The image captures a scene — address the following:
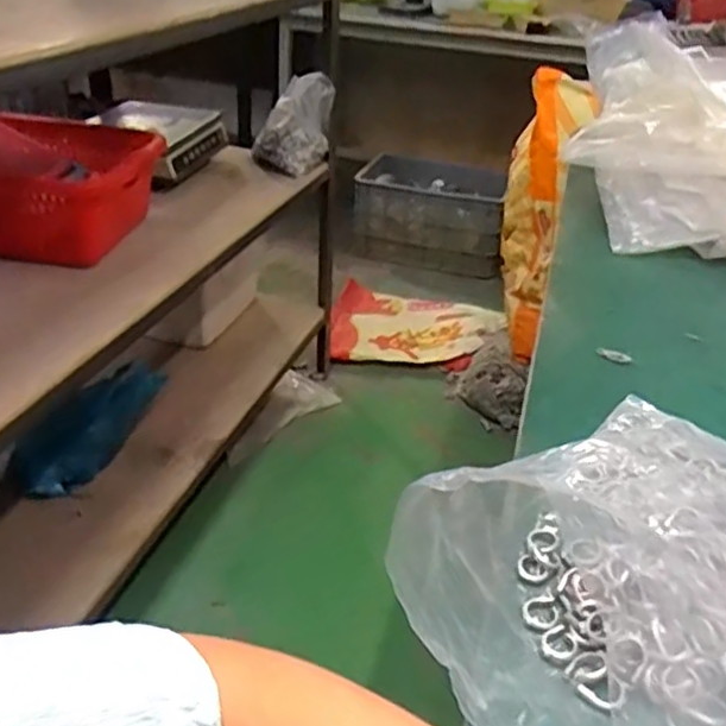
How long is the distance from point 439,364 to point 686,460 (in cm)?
138.9

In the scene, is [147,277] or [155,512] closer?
[147,277]

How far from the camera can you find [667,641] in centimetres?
46.4

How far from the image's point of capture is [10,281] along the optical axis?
1.14 meters

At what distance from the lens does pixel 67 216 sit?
112.3 cm

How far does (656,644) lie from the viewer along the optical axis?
46.3 centimetres

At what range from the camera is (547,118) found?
1.59m

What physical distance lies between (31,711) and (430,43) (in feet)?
8.66

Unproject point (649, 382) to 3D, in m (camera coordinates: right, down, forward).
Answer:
(0.297, 0.020, 0.775)

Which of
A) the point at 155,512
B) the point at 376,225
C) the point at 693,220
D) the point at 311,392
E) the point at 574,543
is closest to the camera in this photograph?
the point at 574,543

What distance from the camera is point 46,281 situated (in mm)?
1152

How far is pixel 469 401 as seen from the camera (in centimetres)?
183.6

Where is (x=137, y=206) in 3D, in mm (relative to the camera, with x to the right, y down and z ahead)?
(-360, -250, 1184)

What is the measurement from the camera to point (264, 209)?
1.45m

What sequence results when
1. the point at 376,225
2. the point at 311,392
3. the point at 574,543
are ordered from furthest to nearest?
the point at 376,225, the point at 311,392, the point at 574,543

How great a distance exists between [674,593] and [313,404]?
144.8 cm

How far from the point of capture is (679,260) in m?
1.01

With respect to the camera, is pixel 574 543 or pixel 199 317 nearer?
pixel 574 543

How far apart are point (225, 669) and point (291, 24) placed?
2433mm

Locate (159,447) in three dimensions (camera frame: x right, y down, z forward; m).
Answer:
(-0.380, 0.158, 1.393)

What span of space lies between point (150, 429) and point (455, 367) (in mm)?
864

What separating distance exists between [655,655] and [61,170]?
113.4 centimetres

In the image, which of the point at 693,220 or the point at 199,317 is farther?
the point at 199,317
